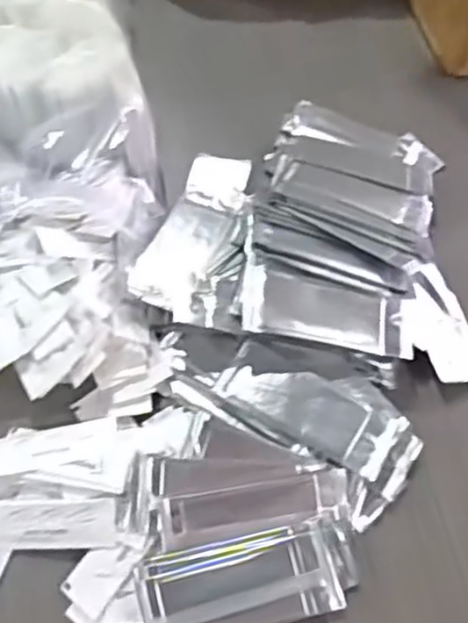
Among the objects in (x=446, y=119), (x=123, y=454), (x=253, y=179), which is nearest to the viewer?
(x=123, y=454)

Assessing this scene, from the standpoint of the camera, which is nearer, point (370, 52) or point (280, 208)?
point (280, 208)

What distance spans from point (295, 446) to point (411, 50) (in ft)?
1.439

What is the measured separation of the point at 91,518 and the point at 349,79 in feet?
1.580

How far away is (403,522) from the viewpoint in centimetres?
48.1

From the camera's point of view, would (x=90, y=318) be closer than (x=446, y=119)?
Yes

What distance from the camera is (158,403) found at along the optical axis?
500mm

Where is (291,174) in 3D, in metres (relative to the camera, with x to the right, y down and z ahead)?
(0.047, -0.115, 0.575)

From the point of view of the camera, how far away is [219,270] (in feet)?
1.683

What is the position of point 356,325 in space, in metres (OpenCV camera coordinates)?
(0.088, 0.010, 0.504)

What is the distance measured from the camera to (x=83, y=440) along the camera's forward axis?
18.69 inches

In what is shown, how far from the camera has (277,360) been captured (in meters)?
0.499

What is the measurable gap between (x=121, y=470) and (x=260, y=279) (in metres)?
0.161

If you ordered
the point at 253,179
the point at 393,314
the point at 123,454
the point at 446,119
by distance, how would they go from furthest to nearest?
the point at 446,119
the point at 253,179
the point at 393,314
the point at 123,454

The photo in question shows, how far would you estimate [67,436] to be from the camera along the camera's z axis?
478 mm

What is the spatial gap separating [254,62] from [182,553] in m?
0.488

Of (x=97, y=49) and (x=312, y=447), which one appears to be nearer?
(x=312, y=447)

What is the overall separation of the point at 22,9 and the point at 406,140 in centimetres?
35.9

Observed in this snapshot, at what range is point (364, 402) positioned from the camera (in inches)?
19.22

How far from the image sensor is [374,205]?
56.5 cm

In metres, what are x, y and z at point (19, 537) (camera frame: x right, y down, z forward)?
(-0.138, 0.145, 0.452)

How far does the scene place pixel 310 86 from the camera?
27.19 inches

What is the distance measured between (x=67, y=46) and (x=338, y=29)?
29.7 centimetres
